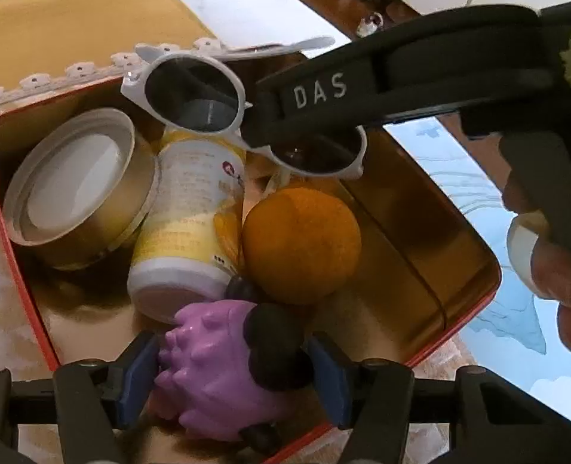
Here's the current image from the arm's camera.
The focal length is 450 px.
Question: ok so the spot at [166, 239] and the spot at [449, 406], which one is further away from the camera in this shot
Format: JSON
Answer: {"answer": "spot at [166, 239]"}

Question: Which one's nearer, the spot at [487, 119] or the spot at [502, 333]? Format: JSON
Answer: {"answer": "spot at [487, 119]"}

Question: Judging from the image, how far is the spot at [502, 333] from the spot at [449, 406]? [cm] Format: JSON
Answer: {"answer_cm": 18.9}

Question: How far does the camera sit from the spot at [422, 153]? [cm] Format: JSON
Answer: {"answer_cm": 33.0}

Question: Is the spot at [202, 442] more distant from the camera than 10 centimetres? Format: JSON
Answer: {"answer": true}

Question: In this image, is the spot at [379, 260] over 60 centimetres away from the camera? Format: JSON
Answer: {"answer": false}

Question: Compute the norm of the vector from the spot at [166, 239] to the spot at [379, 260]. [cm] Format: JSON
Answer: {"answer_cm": 12.4}

